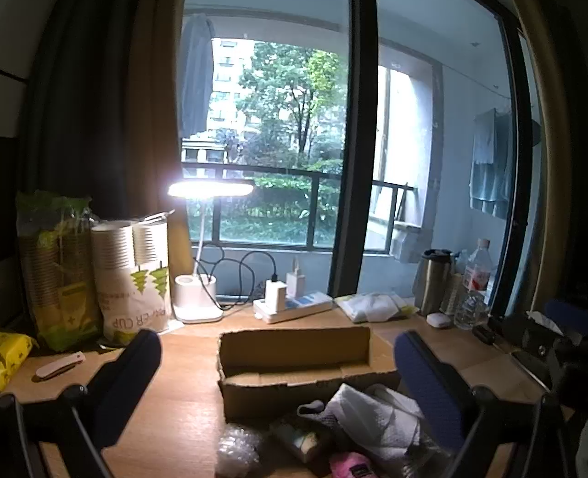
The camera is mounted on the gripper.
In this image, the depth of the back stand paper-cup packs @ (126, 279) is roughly 16 inches.
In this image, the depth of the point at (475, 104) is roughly 64 inches.
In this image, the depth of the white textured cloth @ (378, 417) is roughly 11 inches.
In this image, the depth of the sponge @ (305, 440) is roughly 10 inches.
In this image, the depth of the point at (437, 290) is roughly 26 inches.
